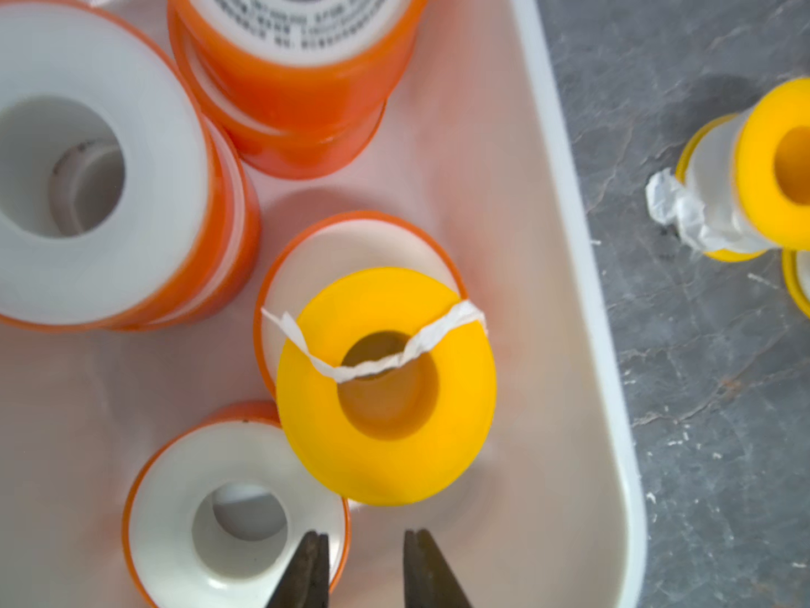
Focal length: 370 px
Current distance from fingertips to the storage box at column 578, row 241 in meters? About 0.086m
